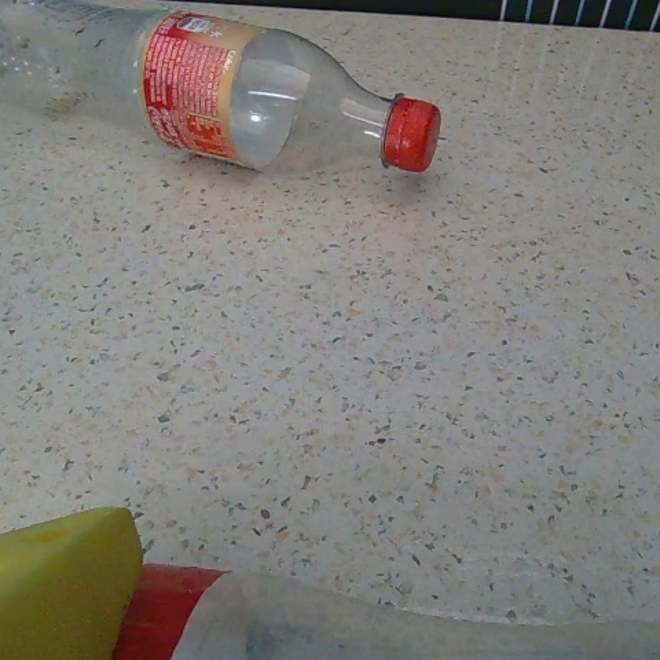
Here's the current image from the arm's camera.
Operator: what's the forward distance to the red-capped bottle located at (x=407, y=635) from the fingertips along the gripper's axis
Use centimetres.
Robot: 2.1
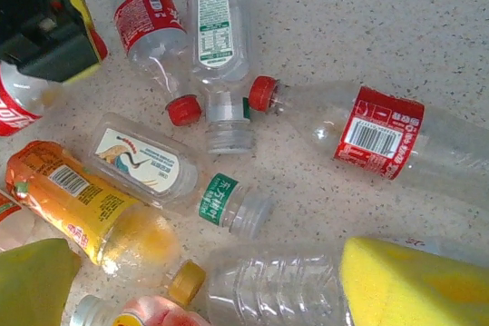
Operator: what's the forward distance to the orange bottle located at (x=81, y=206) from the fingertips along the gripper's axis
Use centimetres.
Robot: 16.5
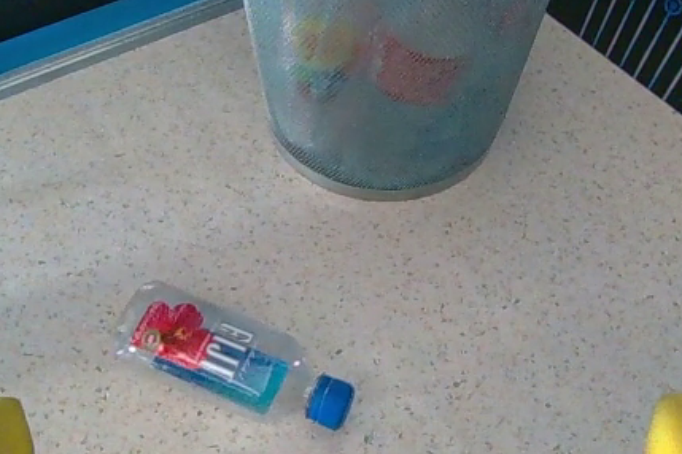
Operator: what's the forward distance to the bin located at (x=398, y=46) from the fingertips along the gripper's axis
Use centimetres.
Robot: 29.2
